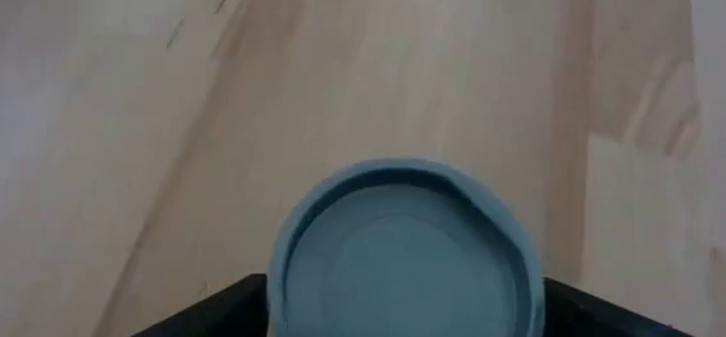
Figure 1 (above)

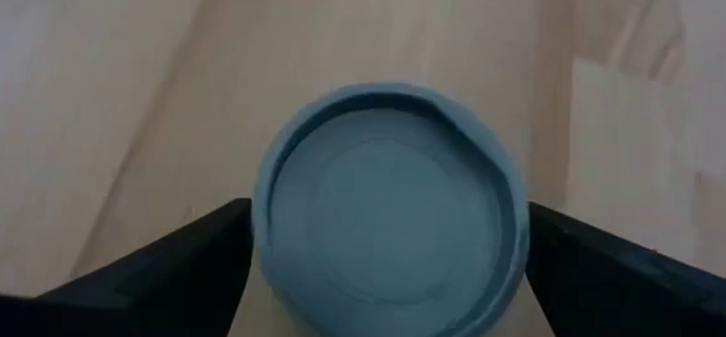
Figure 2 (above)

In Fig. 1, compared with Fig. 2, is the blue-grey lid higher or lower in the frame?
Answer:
lower
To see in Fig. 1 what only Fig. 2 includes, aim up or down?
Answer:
down
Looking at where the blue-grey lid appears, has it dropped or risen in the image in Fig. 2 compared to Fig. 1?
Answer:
risen
